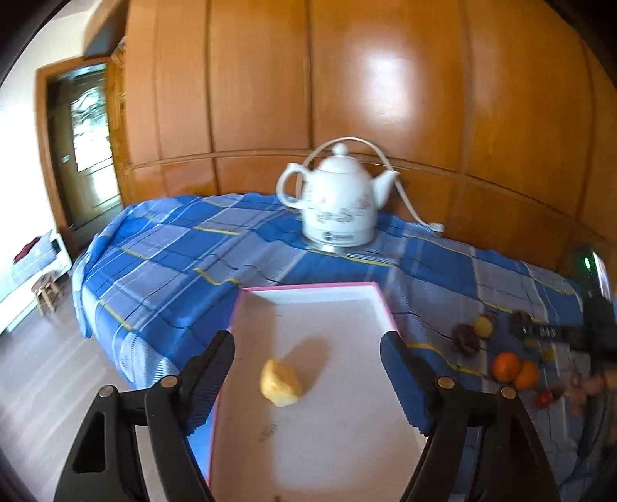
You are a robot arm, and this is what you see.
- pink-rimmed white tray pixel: (309, 289)
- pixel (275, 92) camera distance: 52.0 cm
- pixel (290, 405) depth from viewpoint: 21.2 cm
